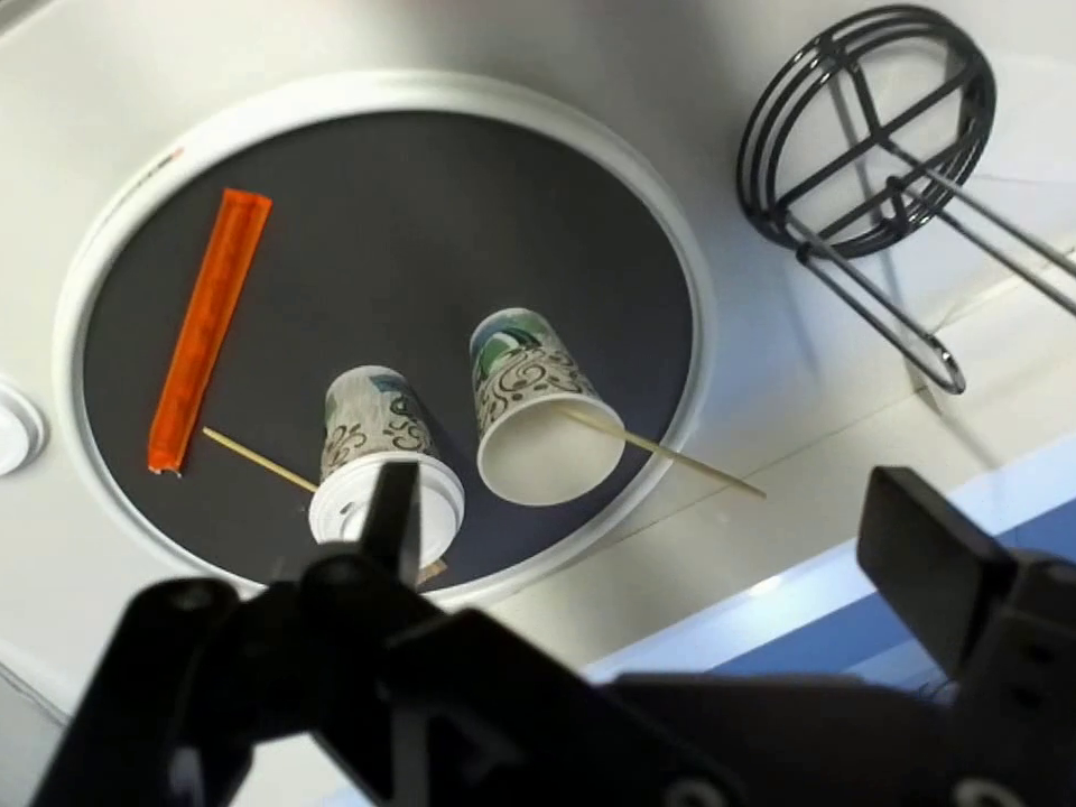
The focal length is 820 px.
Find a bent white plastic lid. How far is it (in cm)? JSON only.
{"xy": [342, 497], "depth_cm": 46.5}
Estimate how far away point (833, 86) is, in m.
0.518
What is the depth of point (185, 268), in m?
0.491
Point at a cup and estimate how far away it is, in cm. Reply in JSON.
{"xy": [547, 457], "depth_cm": 49.7}
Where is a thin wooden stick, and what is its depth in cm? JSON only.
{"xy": [576, 416], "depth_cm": 48.4}
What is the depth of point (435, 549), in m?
0.503
